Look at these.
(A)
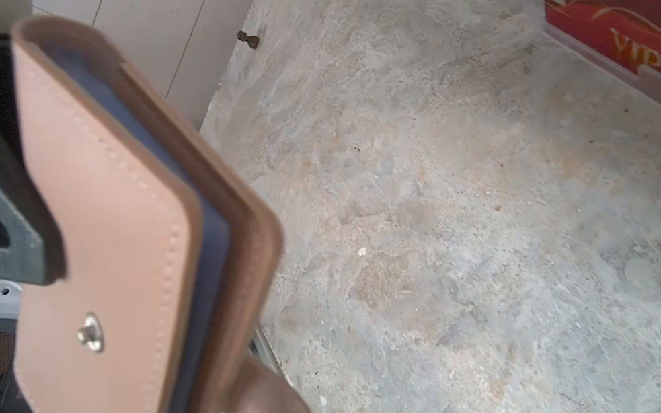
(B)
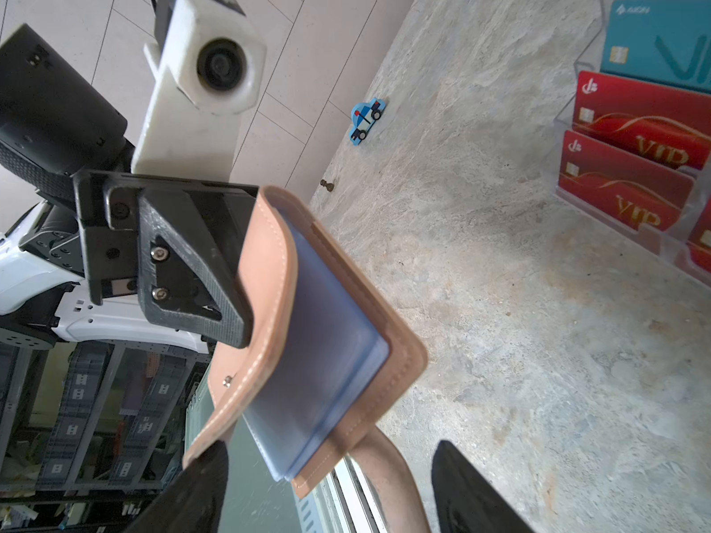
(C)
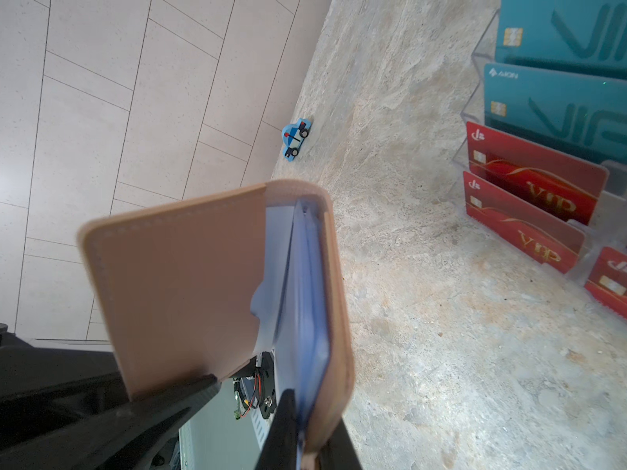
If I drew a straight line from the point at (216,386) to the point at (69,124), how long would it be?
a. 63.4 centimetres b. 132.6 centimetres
a.
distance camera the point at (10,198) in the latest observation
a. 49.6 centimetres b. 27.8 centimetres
a.
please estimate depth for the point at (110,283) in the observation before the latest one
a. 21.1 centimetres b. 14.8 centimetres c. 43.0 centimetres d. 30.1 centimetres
b.
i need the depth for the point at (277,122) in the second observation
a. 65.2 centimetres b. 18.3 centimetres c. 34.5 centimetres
a.
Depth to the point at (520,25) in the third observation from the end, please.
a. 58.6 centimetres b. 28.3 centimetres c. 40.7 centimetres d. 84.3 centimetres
b.
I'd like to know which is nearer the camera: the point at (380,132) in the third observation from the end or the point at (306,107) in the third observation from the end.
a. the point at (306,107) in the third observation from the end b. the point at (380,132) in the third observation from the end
b.
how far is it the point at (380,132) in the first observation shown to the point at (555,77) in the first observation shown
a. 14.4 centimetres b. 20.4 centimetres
a.
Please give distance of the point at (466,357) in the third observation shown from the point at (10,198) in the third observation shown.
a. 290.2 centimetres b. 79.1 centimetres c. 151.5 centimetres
b.
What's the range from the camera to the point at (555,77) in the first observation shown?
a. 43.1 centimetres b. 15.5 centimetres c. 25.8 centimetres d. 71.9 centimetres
c.
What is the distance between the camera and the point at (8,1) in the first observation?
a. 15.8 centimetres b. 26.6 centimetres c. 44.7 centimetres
a.
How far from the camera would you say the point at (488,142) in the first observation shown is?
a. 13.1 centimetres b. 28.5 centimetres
b.
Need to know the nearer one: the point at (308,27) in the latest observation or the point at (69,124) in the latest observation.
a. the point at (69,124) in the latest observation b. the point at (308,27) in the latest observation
a.
